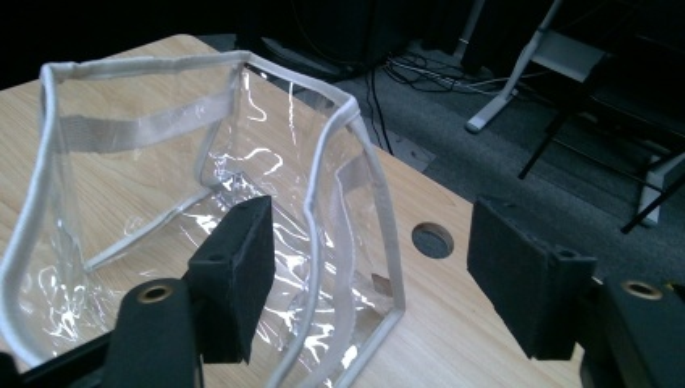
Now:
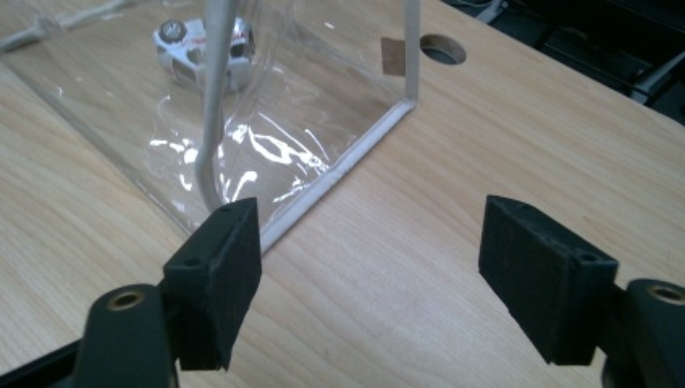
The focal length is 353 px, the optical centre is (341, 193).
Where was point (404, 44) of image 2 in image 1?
[389, 280]
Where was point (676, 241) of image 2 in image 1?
out of view
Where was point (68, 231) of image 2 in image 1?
out of view
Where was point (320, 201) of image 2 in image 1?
out of view
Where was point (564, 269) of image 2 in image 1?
on the gripper
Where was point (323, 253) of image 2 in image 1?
out of view
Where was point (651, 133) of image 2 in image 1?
hidden
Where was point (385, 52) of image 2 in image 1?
[375, 281]
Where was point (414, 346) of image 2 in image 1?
out of view
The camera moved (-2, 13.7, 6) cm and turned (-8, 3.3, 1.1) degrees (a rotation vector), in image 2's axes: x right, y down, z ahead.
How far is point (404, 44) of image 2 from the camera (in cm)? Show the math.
In image 1: (389, 280)
Lens distortion: small
With the camera's turn undone = (389, 280) rotated by (8, -3.3, -1.1) degrees = (369, 228)
Parallax in y = 228 - 44 = 184 px
Pixels from centre = 228 - 193 = 35 px
Depth = (focal length * move down - pixels from centre * move ahead) / parallax = (353 * 13.7 - 35 * 6) / 184 = (4836.1 - 210) / 184 = 4626.1 / 184 = 25.1 cm
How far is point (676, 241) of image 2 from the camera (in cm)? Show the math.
In image 1: out of view, so can't triangulate
Estimated depth ≈ 26.0 cm
